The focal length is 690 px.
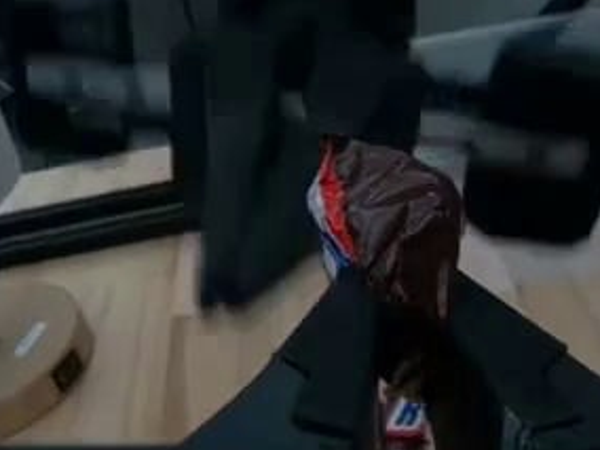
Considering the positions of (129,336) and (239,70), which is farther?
(129,336)

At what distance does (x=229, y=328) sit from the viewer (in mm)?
564

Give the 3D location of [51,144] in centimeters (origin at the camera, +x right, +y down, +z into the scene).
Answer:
(-8.1, -2.7, 22.5)

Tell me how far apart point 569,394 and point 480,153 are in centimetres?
14.0

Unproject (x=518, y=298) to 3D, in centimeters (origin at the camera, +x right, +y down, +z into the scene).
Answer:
(16.9, 5.7, 52.8)

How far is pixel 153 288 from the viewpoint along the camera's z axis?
623 mm

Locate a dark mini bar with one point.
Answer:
(394, 229)

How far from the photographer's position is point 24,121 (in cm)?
22.0

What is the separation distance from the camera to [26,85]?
212 mm

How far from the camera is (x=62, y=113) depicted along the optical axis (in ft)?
0.723

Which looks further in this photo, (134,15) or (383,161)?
(134,15)

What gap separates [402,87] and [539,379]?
121 millimetres

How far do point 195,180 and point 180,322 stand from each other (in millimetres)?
393

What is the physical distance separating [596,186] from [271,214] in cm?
10.2

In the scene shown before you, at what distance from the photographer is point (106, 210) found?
0.715 metres

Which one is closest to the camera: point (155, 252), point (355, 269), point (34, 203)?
point (355, 269)

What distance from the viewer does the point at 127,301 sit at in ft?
2.021

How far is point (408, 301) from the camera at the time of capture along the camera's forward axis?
3.52 inches
